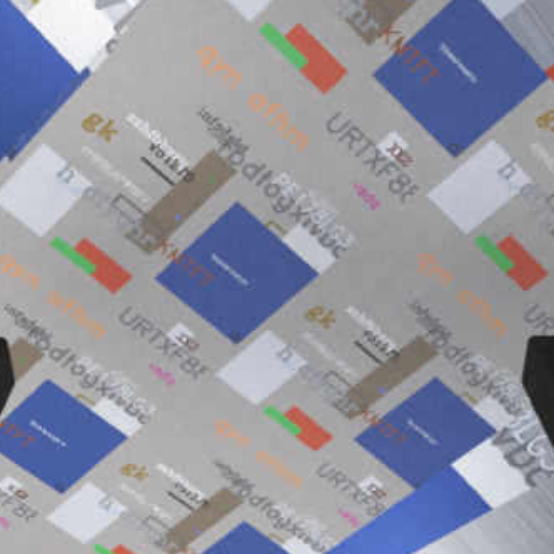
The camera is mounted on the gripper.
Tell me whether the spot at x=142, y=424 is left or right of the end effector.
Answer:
It's left for the spot at x=142, y=424.
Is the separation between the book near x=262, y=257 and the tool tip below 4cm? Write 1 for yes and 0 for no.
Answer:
0
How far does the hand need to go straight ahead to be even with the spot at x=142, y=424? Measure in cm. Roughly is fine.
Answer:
The spot at x=142, y=424: 5cm.
